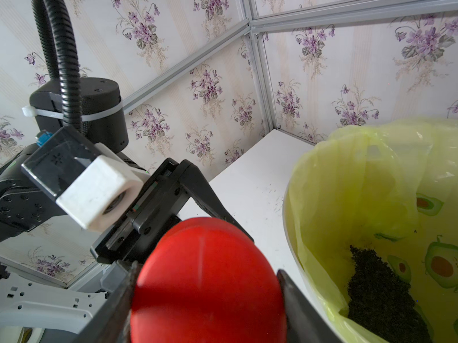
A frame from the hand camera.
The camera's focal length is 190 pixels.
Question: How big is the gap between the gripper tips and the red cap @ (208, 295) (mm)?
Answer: 18

